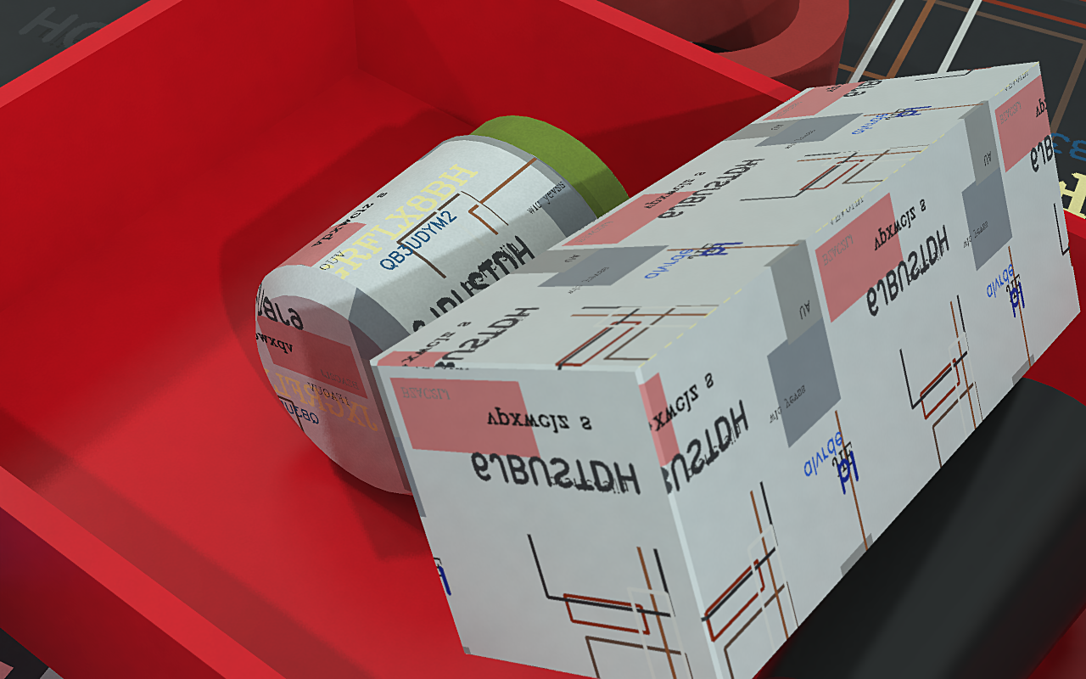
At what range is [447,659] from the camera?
42.2 centimetres

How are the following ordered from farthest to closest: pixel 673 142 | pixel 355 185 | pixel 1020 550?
pixel 355 185 → pixel 673 142 → pixel 1020 550

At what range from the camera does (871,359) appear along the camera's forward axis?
13.68 inches

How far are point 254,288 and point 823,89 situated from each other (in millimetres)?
199

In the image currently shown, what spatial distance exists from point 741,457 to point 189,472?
0.215m

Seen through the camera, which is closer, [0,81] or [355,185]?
[355,185]

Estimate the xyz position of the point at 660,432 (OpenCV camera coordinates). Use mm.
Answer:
(22, 17, 287)

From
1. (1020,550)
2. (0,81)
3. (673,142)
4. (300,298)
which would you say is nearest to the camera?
(1020,550)

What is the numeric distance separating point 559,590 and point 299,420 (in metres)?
0.161

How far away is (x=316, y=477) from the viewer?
1.526 feet

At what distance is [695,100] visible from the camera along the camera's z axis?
1.655 ft

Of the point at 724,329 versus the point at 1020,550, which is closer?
the point at 724,329

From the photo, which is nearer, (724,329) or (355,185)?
(724,329)

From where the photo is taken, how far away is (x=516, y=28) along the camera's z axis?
0.538 metres

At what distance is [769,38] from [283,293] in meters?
0.266

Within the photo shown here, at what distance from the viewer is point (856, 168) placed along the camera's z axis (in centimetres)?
36.6

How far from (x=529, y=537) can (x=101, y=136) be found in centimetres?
26.1

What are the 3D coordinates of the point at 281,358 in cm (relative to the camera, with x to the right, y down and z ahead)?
(-7.5, 0.5, 44.4)

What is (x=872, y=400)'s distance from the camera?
1.142ft

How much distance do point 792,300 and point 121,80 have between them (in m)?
0.275

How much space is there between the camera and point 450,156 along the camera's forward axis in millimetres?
451

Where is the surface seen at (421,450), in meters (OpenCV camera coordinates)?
(-0.026, 0.023, 0.329)

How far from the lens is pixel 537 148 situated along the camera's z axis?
17.93 inches
